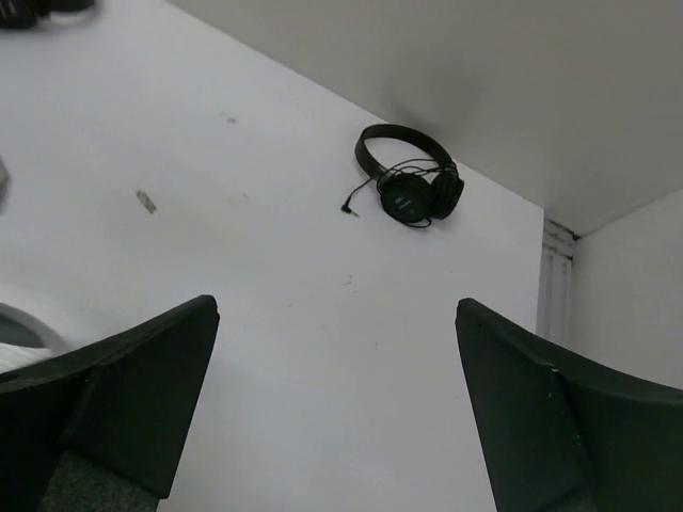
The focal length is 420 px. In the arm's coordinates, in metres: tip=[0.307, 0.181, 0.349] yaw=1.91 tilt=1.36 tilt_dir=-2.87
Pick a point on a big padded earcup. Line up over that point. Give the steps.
Big padded earcup: pixel (407, 192)
Going straight down, the gripper lands at: (246, 411)
Offset right in the image ~ 0.174 m
Offset up in the image ~ 0.280 m
Image right, in the arm's axes = (cos(yaw), sin(yaw)) = (cos(1.91), sin(1.91)) = (-0.333, 0.943)
Image up, in the arm's axes = (-sin(yaw), cos(yaw)) = (-0.943, -0.333)
Move = offset right * image right + offset up * image up = 0.174 * (-0.333, 0.943) + 0.280 * (-0.943, -0.333) = (-0.322, 0.071) m
Target = tip + move = (0.307, 0.181) + (-0.322, 0.071) = (-0.015, 0.252) m
Length of the move = sqrt((-0.322)**2 + 0.071**2) = 0.330 m
Already lined up (within 0.02 m)? 0.330 >= 0.02, so no
